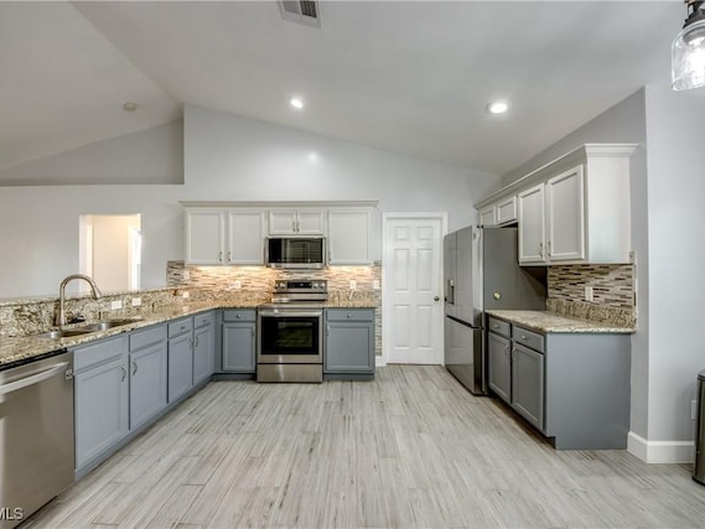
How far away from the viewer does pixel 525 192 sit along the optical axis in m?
3.42

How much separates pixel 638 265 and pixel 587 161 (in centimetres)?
83

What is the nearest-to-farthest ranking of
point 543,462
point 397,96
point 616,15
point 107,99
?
point 616,15 < point 543,462 < point 397,96 < point 107,99

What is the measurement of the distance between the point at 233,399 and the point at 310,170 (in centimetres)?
308

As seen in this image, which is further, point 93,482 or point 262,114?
point 262,114

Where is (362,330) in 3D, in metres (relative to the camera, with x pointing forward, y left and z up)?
(4.08, -0.11, -0.78)

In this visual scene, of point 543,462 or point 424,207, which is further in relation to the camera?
point 424,207

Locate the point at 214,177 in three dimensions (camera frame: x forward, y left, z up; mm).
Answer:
(4722, 1960, 1230)

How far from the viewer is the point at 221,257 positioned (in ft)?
14.4

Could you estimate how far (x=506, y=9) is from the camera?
2.10 metres

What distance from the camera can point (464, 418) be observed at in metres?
3.13

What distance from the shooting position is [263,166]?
474cm

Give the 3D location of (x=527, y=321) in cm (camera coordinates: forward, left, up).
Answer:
(294, -145, -48)

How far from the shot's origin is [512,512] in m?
1.93

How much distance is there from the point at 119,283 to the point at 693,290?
26.2ft

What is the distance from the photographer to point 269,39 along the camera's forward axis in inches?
111

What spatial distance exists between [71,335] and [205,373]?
1.59 m

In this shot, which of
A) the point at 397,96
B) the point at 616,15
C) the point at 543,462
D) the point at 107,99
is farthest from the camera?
the point at 107,99

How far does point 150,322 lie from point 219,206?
6.96 ft

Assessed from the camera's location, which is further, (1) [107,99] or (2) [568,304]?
(1) [107,99]

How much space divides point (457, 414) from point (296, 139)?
3917mm

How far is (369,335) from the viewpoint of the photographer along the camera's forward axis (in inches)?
161

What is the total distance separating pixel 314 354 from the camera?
4.01 metres
